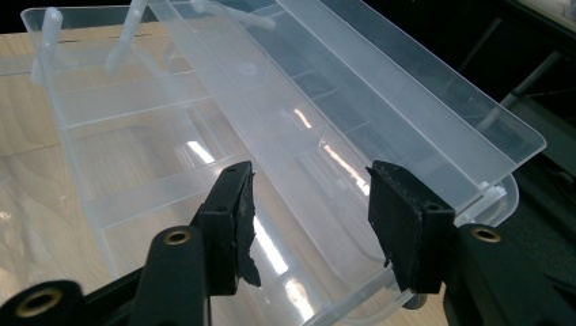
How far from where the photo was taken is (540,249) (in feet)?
4.08

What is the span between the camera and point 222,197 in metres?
0.08

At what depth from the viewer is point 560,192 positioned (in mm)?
1499

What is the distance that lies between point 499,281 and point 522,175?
1886 millimetres

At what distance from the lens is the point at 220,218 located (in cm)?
7.1

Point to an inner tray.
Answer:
(128, 136)

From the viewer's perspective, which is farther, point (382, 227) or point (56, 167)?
point (56, 167)

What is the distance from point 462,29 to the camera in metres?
1.67

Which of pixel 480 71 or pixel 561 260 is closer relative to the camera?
pixel 561 260

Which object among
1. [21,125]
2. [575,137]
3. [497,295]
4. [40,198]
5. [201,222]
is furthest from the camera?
[575,137]

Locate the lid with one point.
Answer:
(379,102)

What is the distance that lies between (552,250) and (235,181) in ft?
5.49

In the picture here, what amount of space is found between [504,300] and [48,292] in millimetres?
81

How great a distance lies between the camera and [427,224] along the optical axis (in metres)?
0.07

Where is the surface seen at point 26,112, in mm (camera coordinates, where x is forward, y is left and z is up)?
(337, 300, 59)

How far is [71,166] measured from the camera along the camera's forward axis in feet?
0.99

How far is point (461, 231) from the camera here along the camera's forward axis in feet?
0.22

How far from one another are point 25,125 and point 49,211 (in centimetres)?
12.3

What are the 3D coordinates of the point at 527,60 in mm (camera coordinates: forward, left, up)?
(1498, -1229, 525)
